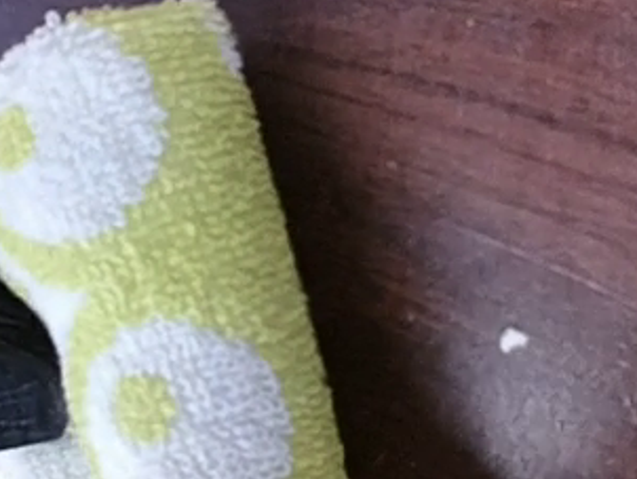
Say how far the cloth @ (144, 406) is from the spot at pixel (30, 380). Use centimeters. 2.8 cm
What's the depth of the cloth @ (144, 406) in this frame, in centimeters? 7.1 cm
Compute the depth of the spot at pixel (83, 53) in camera coordinates. Use centimeters. 7.4 cm
Depth estimate for the spot at pixel (372, 178), please. Use centimeters. 8.7 cm
